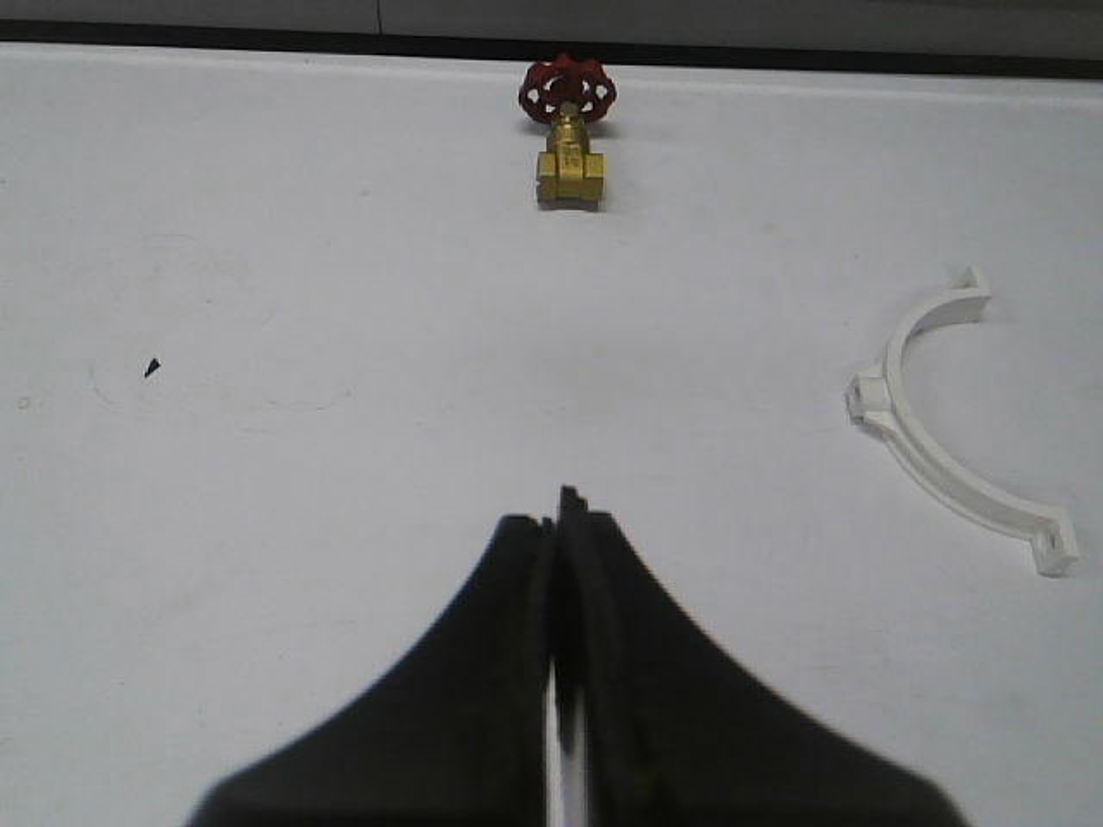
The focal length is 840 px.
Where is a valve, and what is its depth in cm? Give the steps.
Location: (569, 93)
Opposite edges: (567, 55), (567, 197)
Span in the image = 197 - 55 = 142 px
Actual span ≈ 7.4 cm
Distance from the camera = focal length × actual span / span in the image = 840 × 7.4 / 142 = 43.8 cm
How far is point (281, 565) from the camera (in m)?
0.325
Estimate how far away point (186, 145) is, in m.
0.456
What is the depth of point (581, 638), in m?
0.095
